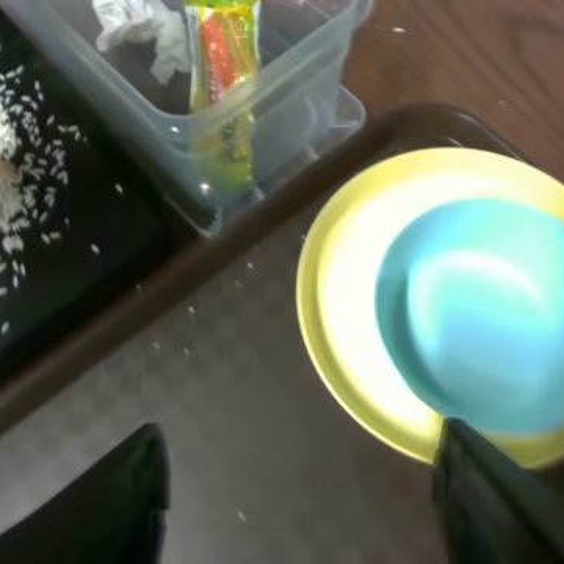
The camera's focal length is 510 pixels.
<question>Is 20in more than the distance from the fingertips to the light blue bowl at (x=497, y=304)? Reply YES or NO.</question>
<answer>YES</answer>
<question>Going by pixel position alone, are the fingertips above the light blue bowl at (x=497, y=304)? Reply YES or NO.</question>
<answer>NO.</answer>
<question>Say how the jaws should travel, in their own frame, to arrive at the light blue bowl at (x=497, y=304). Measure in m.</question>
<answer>Shift 0.115m to the right, 0.062m down and 0.187m forward.</answer>
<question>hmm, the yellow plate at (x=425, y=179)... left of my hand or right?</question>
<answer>That's right.</answer>
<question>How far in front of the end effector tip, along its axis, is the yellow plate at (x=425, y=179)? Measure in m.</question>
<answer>Roughly 0.239m ahead of the tips.</answer>
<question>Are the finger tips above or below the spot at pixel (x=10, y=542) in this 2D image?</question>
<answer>The finger tips appear above the spot at pixel (x=10, y=542) in the 2D image.</answer>
